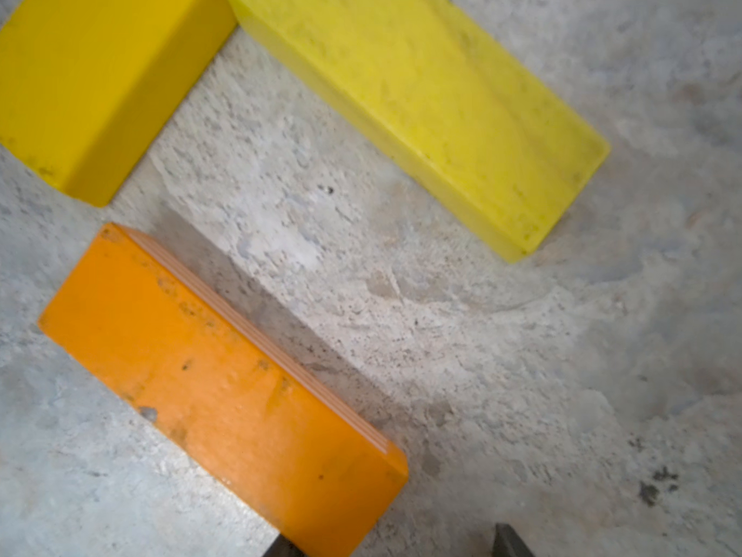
(1) how to center the jaws on the yellow block seen at (86, 72)? left or right, up or down, how much
Give it in cm.
Solution: left 6.9, up 10.0
(2) Estimate the left/right move needed to align the gripper with the paler yellow bar seen at (406, 67). Give it in cm.
Solution: right 0.2
(3) How much approach distance remains between the fingertips and the yellow block seen at (86, 72)? Give it in cm.
Solution: 3.4
(4) Looking at the wrist camera feed, what's the up/down separation between the paler yellow bar seen at (406, 67) and the gripper's pointing line? Give it in cm.
Solution: up 10.1
(5) depth of the paler yellow bar seen at (406, 67)
Give it in cm.
Solution: 8.2
